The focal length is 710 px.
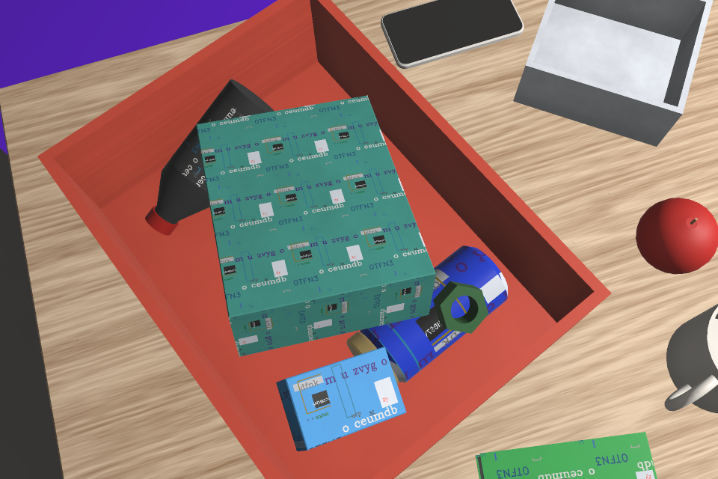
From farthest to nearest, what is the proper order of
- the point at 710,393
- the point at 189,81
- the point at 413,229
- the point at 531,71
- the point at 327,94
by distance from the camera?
1. the point at 327,94
2. the point at 531,71
3. the point at 189,81
4. the point at 710,393
5. the point at 413,229

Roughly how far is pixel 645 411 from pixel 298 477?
0.323m

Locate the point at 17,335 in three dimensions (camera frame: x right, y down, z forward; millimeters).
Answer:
(-375, 106, 782)

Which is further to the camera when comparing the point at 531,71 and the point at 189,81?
the point at 531,71

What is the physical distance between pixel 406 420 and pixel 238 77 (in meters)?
0.371

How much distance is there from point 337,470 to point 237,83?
0.372 meters

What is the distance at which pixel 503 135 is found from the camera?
2.471 feet

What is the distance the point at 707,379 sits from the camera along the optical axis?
58.8 cm

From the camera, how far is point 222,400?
1.792 feet

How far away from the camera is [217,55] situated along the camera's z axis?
2.172ft

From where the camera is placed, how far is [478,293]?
1.973 ft

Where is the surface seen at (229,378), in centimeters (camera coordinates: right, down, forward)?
(-12.2, 13.0, 66.8)

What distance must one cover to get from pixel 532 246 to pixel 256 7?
3.957ft

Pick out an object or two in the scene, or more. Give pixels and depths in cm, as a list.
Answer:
- box (340, 399): 56.1 cm
- nut (472, 313): 61.3 cm

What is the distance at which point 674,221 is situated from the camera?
25.46 inches

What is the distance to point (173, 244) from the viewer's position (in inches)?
28.18

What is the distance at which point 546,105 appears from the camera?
0.752 m

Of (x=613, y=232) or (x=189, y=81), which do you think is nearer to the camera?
(x=189, y=81)
